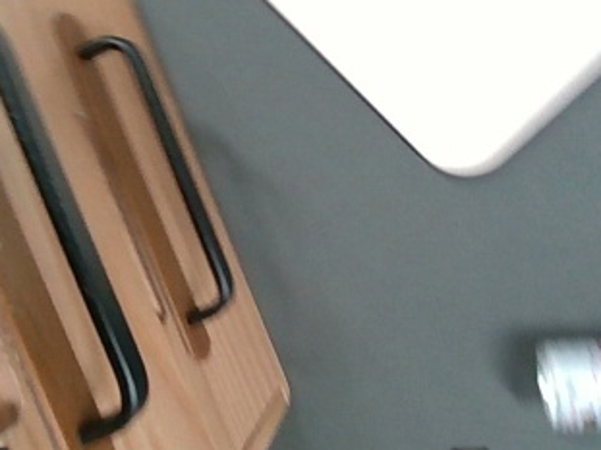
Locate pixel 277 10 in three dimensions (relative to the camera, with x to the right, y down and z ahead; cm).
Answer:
(-1.6, -14.9, 51.3)

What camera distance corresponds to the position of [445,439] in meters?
0.545

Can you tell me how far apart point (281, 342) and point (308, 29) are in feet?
0.746

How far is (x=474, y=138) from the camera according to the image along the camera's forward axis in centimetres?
50.2

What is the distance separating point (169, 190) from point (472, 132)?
20.5 cm

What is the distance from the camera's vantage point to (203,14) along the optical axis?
52.3 cm

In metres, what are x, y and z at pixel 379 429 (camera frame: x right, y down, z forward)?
(0.058, 0.150, 0.553)

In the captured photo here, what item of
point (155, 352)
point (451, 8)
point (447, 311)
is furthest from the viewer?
point (447, 311)

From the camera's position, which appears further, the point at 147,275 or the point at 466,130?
the point at 466,130

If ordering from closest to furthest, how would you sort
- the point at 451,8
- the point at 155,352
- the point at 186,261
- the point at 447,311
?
the point at 155,352 → the point at 186,261 → the point at 451,8 → the point at 447,311

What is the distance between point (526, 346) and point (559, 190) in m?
0.111

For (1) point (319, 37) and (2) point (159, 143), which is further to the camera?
(1) point (319, 37)

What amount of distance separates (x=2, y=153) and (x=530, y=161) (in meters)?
0.343

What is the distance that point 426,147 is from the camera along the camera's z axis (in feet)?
1.670

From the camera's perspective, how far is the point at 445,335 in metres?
0.532

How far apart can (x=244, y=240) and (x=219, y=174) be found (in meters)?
0.052

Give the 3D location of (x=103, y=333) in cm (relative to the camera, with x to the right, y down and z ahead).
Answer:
(-7.0, 3.8, 26.3)

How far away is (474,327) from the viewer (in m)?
0.527

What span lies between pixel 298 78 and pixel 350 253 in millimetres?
130

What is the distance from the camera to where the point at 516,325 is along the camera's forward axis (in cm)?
52.1

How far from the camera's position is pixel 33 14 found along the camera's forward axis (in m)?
0.373

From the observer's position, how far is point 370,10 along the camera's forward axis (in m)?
0.500

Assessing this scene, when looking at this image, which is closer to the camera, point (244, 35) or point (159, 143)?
point (159, 143)
